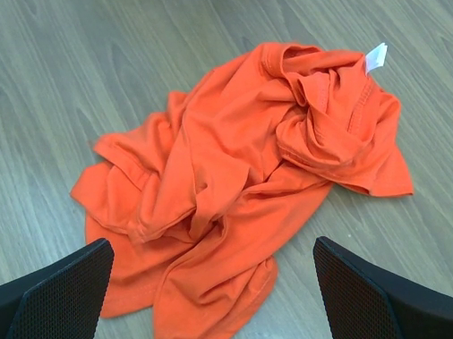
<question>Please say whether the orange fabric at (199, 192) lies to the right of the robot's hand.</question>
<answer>No</answer>
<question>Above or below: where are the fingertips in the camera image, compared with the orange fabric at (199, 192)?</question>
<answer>The fingertips appear below the orange fabric at (199, 192) in the camera image.</answer>
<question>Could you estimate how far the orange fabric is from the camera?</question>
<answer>Estimated at 28.9 centimetres.</answer>
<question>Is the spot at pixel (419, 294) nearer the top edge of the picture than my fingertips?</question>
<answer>No.</answer>
